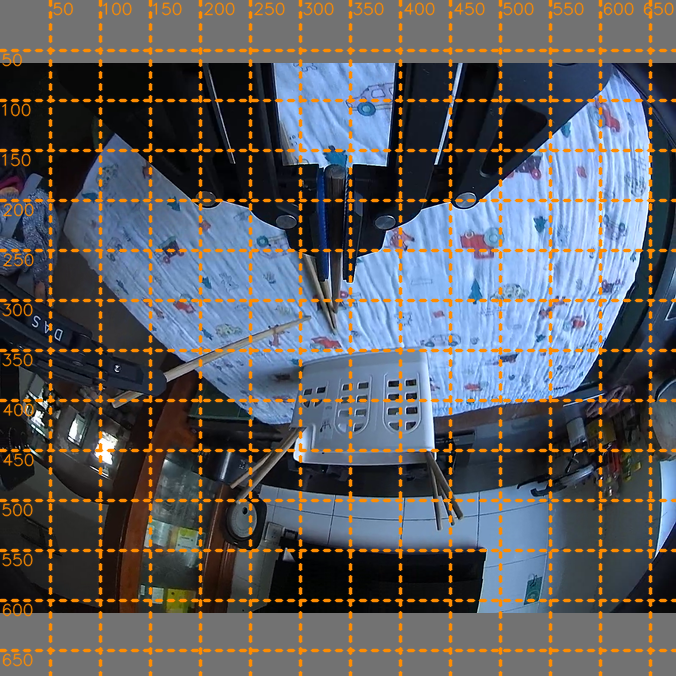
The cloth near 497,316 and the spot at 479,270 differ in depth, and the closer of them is the spot at 479,270.
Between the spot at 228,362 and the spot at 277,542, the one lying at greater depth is the spot at 277,542.
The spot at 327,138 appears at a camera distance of 6.3 inches.
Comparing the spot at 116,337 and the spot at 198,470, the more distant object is the spot at 116,337.
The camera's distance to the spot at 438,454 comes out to 30.0 inches.
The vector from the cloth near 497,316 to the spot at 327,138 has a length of 10.7 inches.
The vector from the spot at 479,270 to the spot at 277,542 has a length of 55.1 inches.
